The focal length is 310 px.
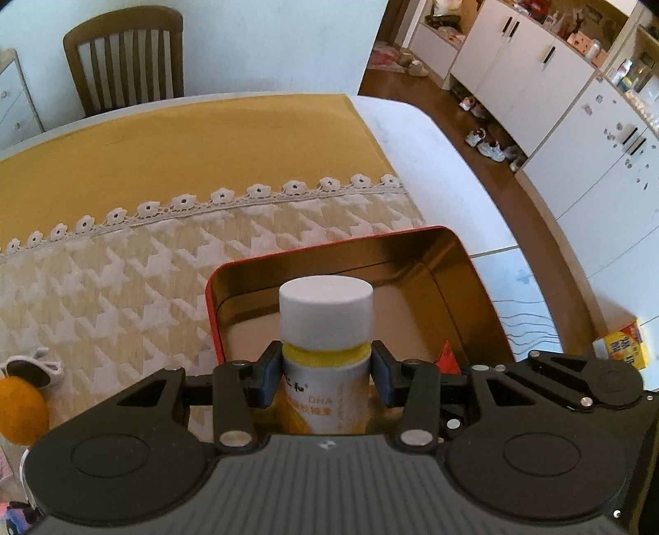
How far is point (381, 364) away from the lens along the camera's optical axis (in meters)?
0.12

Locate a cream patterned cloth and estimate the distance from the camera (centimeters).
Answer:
(122, 280), 21.1 centimeters

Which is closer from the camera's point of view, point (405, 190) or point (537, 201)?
point (405, 190)

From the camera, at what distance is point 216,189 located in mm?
267

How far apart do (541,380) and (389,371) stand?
105 millimetres

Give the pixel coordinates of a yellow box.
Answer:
(625, 344)

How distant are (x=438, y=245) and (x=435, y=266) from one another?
2.3 cm

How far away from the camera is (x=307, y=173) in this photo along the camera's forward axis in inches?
11.65

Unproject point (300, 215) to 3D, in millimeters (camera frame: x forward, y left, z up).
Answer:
(272, 24, 53)

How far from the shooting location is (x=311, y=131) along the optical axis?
1.076 ft

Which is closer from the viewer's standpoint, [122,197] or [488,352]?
[488,352]

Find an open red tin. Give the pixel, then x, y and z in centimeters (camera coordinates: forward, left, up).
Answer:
[457,296], at (23.1, -10.4, -1.8)

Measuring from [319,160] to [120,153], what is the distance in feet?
0.73

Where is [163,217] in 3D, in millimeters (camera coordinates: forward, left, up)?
(242, 144, 50)

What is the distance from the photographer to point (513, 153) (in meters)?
1.67

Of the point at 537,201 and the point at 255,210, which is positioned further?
the point at 537,201

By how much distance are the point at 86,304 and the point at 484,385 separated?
0.27 m

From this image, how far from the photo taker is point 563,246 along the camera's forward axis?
144.1 centimetres

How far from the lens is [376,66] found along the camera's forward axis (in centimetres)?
199.6

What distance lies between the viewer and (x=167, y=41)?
22.13 inches

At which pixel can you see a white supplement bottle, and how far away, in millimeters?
(325, 324), 116 millimeters
